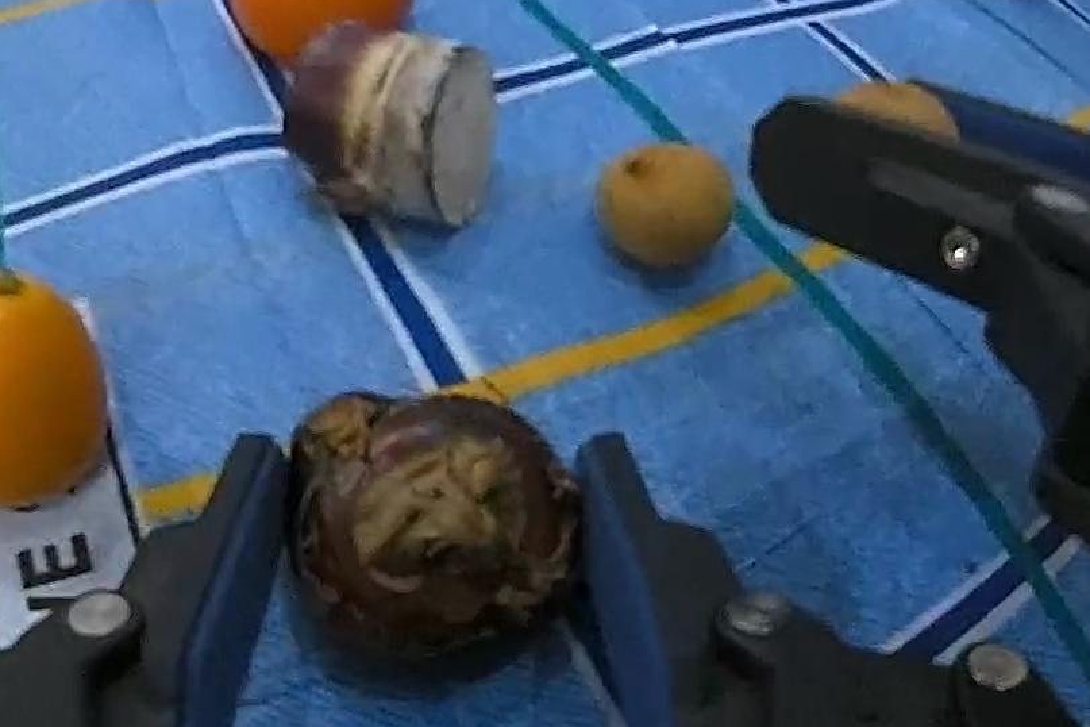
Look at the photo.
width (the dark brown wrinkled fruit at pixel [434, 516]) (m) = 0.039
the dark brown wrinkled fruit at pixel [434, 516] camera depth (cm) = 10.1
